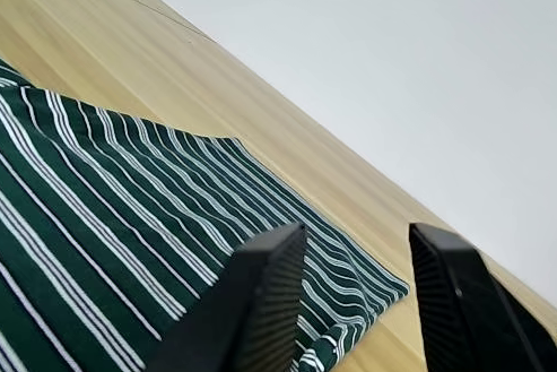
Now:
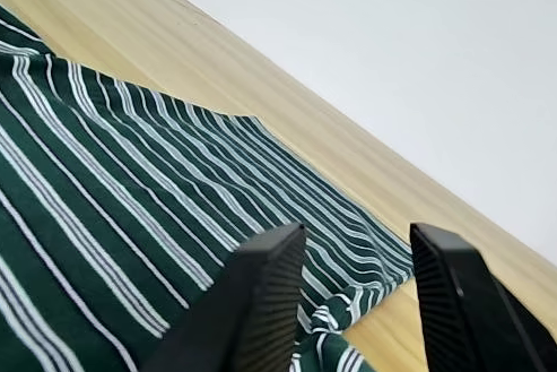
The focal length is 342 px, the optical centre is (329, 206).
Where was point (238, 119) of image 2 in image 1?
[220, 141]
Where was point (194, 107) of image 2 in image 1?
[176, 132]
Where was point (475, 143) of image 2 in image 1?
[458, 169]
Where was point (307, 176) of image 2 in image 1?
[289, 200]
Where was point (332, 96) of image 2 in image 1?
[321, 119]
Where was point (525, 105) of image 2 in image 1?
[506, 136]
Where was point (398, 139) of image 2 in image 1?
[384, 163]
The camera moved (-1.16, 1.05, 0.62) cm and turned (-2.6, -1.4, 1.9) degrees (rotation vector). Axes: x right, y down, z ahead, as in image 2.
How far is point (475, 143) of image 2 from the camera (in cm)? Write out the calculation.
Match in image 1: (458, 169)
Lens distortion: small
Corrected for the turn = (458, 169) rotated by (2.6, 1.4, -1.9) degrees = (467, 148)
Parallax in x = 467 − 475 = -8 px, too small to triangulate
Depth by eye ≈ 64.7 cm
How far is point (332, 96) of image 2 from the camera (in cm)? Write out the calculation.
Match in image 1: (321, 119)
Lens distortion: small
Corrected for the turn = (321, 119) rotated by (2.6, 1.4, -1.9) degrees = (326, 102)
Parallax in x = 326 − 332 = -6 px, too small to triangulate
Depth by eye ≈ 72.0 cm
